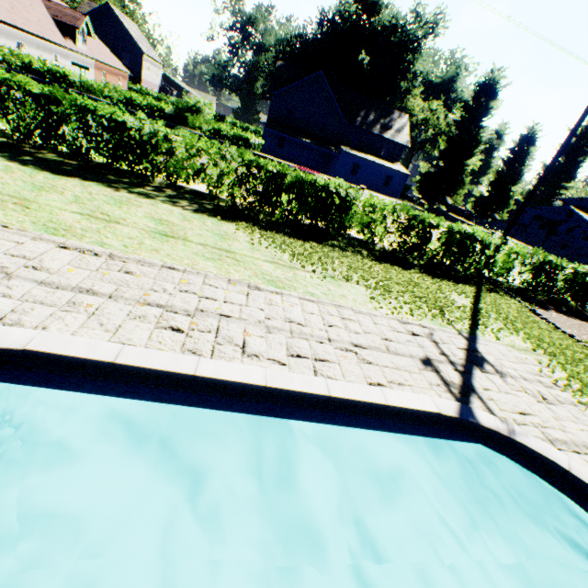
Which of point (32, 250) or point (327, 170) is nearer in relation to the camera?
point (32, 250)

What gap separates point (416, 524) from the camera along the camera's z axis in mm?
5340

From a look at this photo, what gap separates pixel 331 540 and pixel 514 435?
3.47m

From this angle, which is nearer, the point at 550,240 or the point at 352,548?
the point at 352,548

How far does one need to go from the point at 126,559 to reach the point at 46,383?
286cm

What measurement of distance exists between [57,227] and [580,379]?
1123 centimetres

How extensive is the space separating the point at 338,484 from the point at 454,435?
2004 mm

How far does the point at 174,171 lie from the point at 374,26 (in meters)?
56.6

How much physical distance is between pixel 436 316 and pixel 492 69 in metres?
38.6

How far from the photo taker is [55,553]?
12.9 ft

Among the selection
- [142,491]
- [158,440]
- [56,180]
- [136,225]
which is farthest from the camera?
[56,180]

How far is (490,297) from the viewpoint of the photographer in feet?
34.2

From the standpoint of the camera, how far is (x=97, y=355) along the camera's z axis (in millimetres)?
3143

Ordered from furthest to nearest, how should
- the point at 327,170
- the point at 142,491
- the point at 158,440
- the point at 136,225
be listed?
the point at 327,170
the point at 136,225
the point at 142,491
the point at 158,440

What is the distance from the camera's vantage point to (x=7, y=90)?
310 inches

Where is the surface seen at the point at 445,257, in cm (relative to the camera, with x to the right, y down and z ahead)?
(598, -144, 1164)

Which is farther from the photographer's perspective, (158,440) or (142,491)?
(142,491)

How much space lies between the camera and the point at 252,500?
4.82 metres

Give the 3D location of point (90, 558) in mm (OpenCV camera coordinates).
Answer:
(-2761, 3583, 3988)

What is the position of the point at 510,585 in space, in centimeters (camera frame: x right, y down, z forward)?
(341, 460, 464)

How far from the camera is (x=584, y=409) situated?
5.48 metres

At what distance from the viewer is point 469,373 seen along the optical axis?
539cm

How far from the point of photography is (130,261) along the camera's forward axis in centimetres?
505
